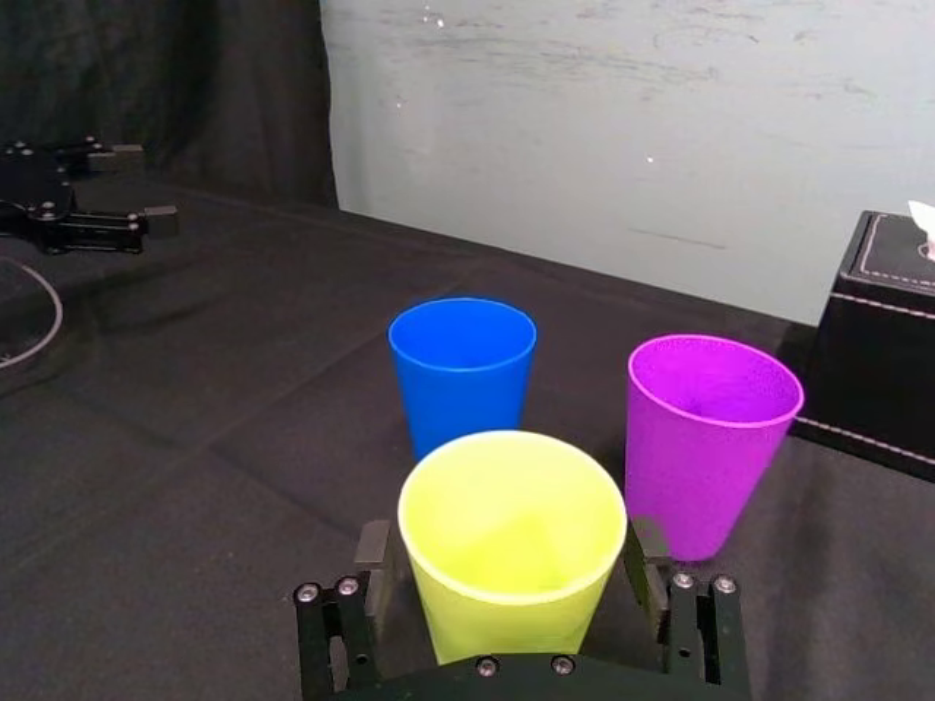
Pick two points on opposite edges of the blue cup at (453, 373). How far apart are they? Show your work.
True size ≈ 5.8 cm
Edge pixels: (399, 386), (532, 355)
Size in the image = √((532 - 399)² + (386 - 355)²) = 137 px
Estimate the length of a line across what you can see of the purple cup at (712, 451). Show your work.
True size ≈ 5.4 cm
Edge pixels: (628, 405), (758, 477)
Size in the image = √((758 - 628)² + (477 - 405)²) = 149 px
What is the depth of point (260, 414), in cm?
33.0
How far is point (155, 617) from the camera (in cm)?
21.9
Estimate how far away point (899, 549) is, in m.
0.25
